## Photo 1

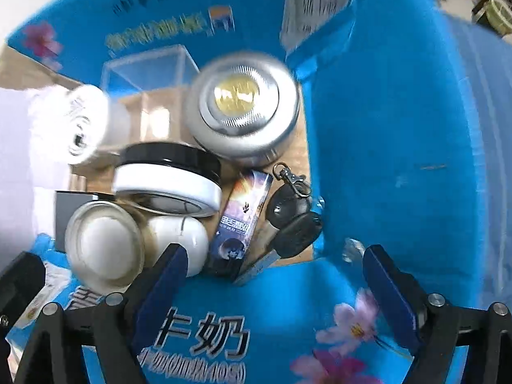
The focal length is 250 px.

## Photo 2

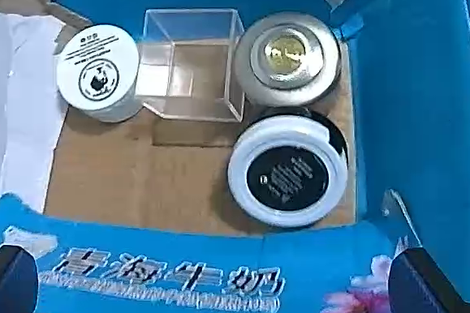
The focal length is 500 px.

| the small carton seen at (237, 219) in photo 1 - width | 1 inch |
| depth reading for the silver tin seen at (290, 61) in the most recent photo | 12 inches |
